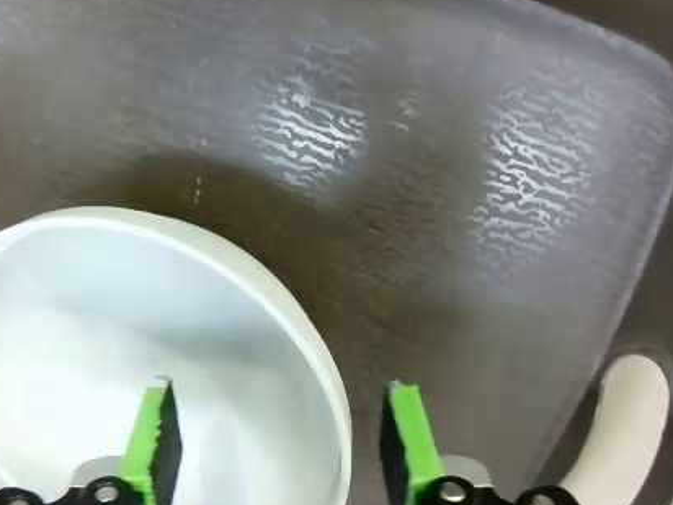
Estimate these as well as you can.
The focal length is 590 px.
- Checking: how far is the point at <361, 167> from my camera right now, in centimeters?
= 16.0
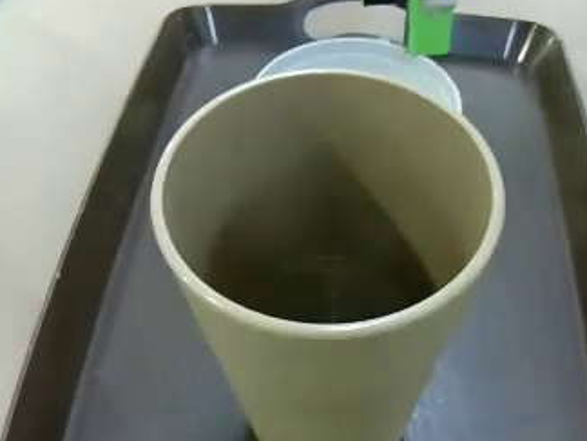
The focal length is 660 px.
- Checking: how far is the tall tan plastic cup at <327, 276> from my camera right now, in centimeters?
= 25.4
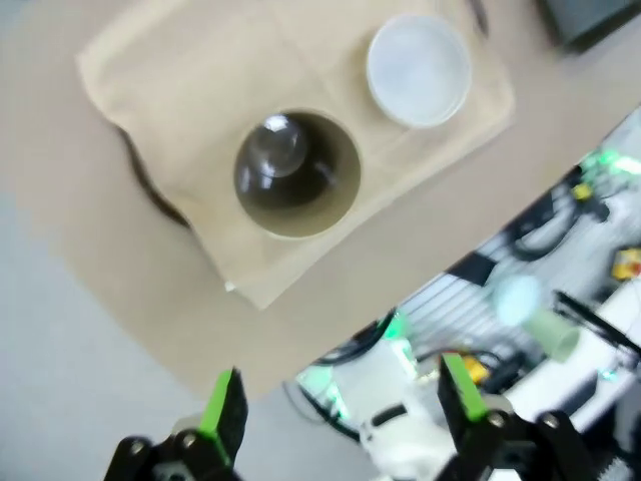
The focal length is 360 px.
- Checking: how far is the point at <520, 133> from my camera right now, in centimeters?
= 42.8
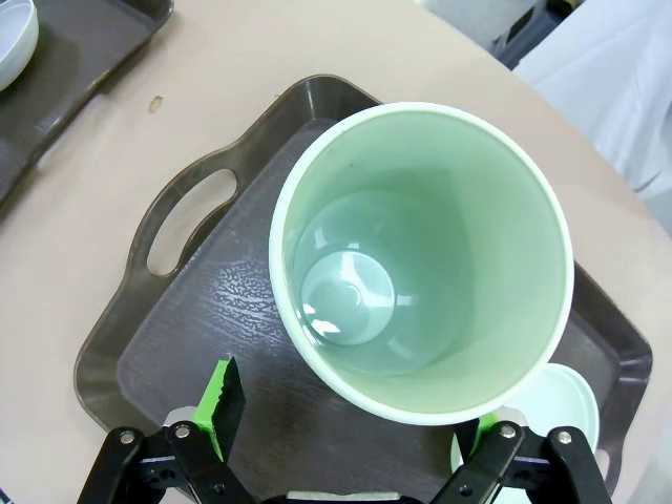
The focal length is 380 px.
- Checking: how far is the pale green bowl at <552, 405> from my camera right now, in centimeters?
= 23.4
